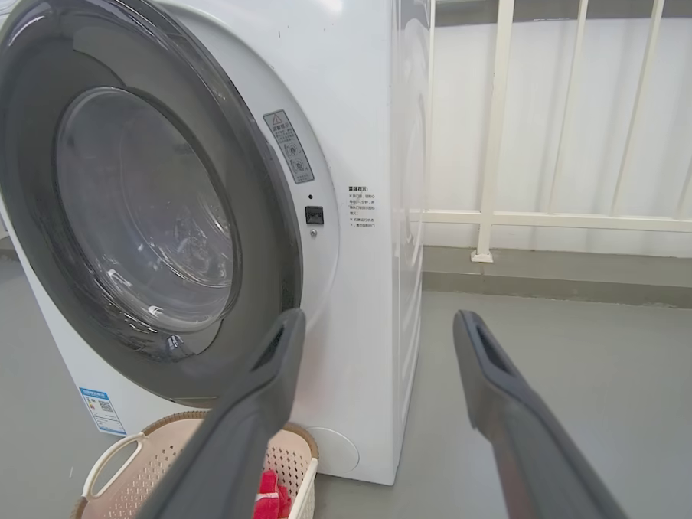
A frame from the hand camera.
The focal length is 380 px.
Depth reading at the white railing seen at (490,137) in mm?
around 1056 mm
